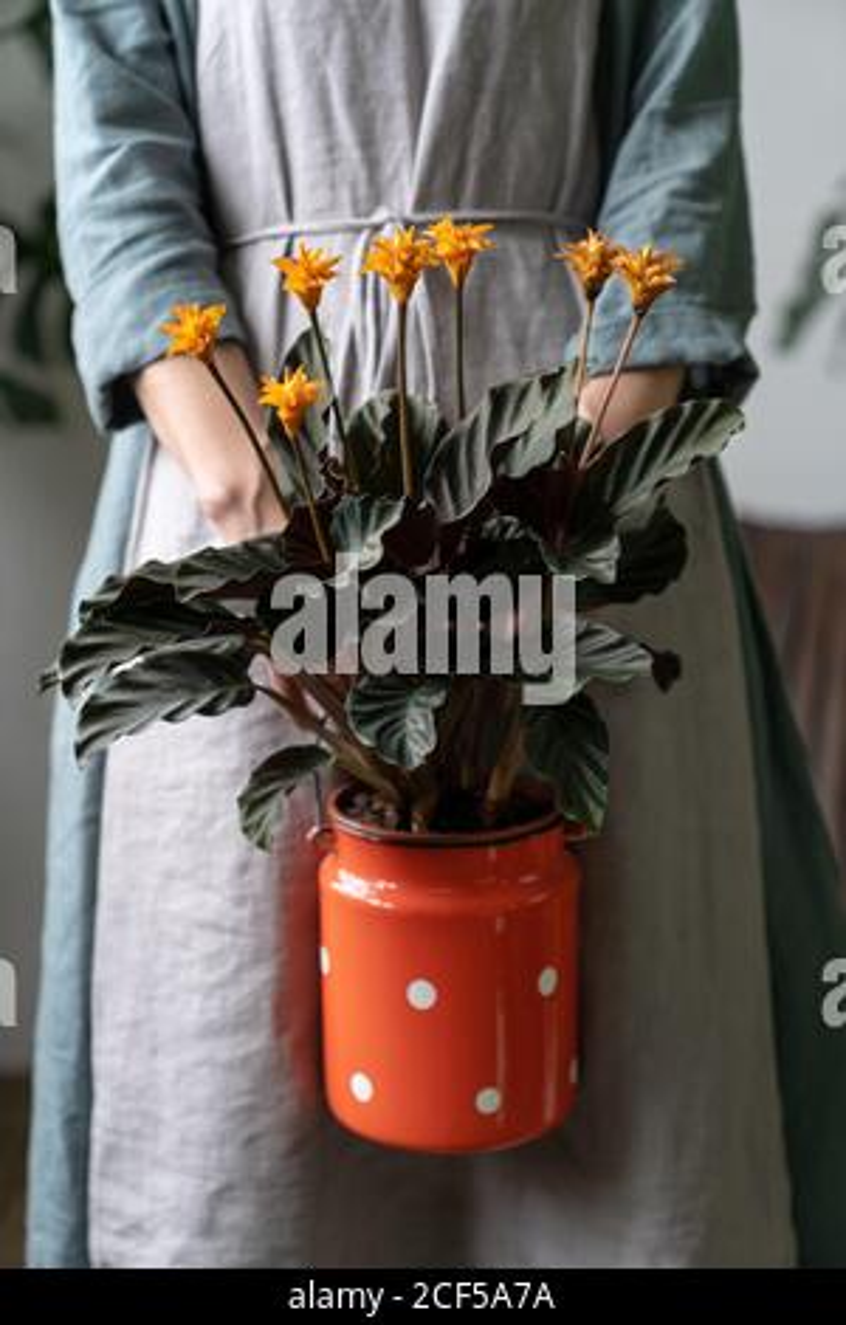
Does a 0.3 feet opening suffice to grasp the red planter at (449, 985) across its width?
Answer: no
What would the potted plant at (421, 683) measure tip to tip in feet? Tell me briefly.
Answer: About 1.6 feet, I think.
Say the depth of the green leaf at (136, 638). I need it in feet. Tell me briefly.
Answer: The camera is 4.2 feet from the green leaf at (136, 638).
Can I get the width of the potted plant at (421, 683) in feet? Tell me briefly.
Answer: I'd estimate 1.1 feet.
